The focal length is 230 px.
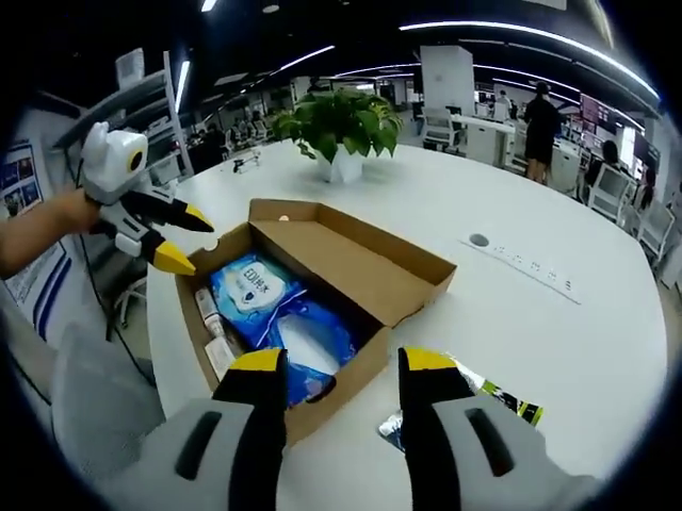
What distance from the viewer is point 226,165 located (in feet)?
4.18

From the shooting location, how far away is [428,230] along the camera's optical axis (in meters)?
0.43

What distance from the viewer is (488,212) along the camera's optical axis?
18.04 inches

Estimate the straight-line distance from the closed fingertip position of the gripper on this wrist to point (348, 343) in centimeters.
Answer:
8.2

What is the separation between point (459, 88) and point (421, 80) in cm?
103.9

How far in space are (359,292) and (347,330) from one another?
0.04 meters

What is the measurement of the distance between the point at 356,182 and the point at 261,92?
6.55 meters

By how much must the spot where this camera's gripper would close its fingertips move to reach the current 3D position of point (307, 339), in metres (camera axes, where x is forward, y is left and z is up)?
(0.090, 0.046, -0.035)

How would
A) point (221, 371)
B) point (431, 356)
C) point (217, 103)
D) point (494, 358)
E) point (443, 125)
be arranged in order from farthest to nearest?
point (217, 103), point (443, 125), point (494, 358), point (221, 371), point (431, 356)

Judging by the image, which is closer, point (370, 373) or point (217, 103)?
point (370, 373)

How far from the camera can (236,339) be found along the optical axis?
0.879ft

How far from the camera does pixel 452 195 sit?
0.54 m

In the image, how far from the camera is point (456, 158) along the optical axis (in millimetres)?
819

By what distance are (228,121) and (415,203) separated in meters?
6.60

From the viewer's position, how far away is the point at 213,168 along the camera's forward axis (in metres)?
1.32

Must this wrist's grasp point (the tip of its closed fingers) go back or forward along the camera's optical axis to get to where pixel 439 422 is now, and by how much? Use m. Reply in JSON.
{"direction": "back", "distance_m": 0.084}

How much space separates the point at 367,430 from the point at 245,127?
21.631ft

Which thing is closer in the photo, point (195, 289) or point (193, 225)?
point (193, 225)

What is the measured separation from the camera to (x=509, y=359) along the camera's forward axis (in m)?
0.20

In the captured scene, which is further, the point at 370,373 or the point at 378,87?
the point at 378,87

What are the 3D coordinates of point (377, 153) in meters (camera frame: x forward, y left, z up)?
(0.640, -0.111, 0.302)

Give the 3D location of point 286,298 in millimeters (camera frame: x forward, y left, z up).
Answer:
(253, 65, -55)

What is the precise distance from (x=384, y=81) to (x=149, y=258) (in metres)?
6.52

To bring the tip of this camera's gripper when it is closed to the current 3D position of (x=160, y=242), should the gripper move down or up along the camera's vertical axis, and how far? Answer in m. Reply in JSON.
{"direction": "up", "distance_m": 0.065}

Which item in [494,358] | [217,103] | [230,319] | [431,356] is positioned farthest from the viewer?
[217,103]

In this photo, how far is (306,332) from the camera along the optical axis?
22.3 centimetres

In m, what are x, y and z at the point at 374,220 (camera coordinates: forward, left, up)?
(0.477, -0.071, 0.066)
